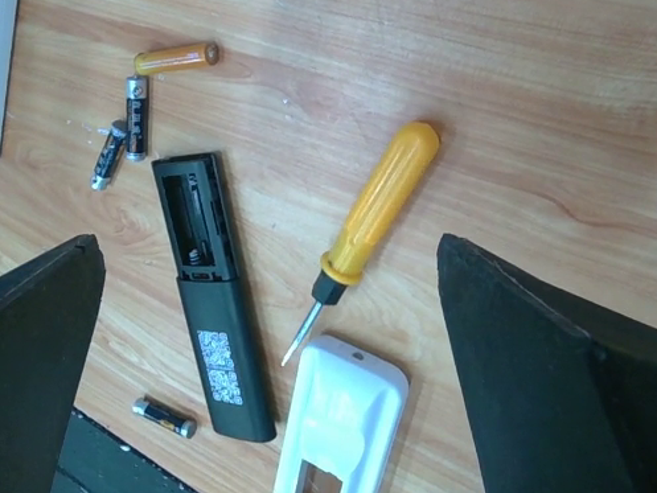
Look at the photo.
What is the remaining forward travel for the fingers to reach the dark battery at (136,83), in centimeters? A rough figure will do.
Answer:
13 cm
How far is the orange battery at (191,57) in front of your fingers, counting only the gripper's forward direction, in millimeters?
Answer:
122 mm
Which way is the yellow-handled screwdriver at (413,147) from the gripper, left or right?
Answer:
right
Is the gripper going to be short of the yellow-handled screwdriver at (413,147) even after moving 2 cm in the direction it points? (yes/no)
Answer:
yes
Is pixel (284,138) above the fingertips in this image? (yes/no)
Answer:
yes
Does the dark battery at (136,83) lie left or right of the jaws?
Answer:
left
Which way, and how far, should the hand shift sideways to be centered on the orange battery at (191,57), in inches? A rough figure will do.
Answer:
left by 1 in
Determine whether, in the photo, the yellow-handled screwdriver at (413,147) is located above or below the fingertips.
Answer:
above
